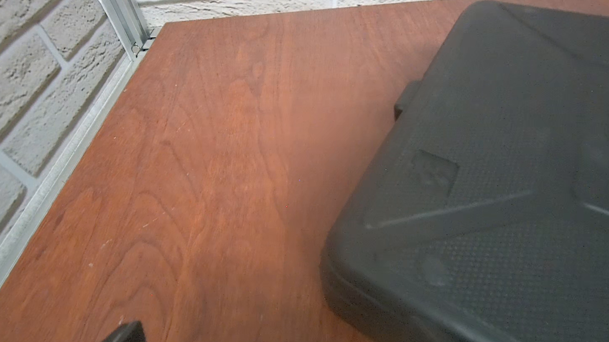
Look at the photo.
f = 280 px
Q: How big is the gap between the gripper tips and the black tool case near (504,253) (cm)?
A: 8.4 cm
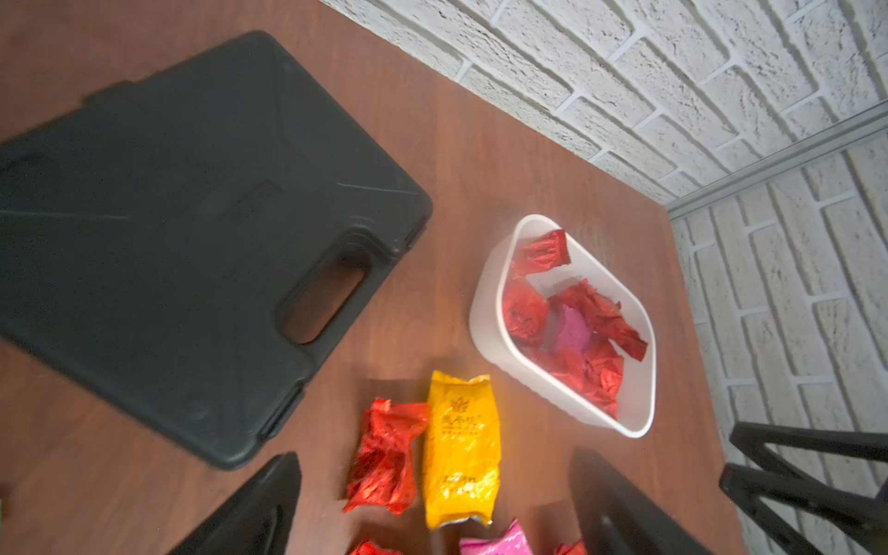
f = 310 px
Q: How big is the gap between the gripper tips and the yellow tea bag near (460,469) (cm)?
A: 17.9 cm
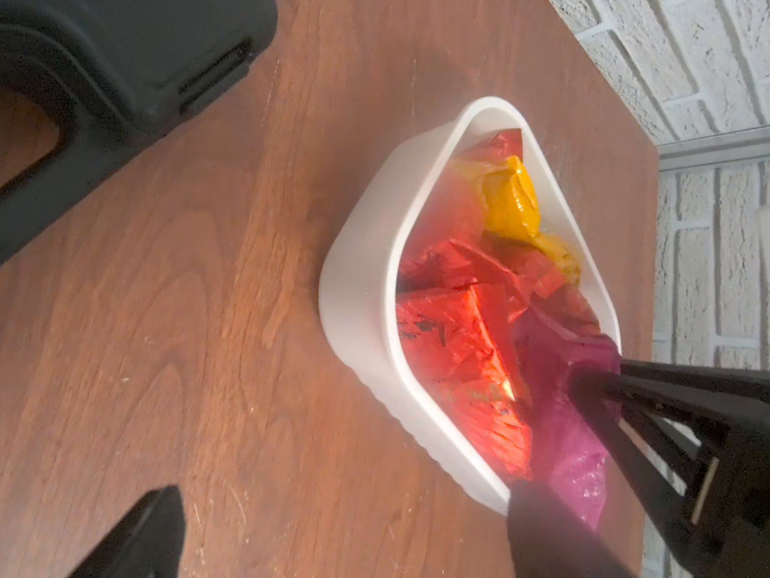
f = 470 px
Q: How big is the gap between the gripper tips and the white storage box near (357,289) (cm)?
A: 12.0 cm
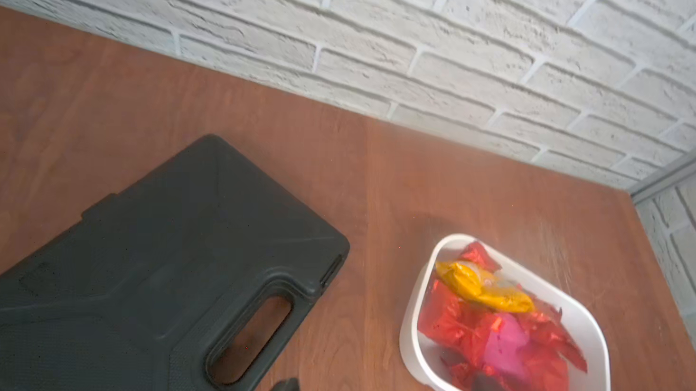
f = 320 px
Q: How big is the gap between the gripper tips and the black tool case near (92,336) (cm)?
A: 24.8 cm
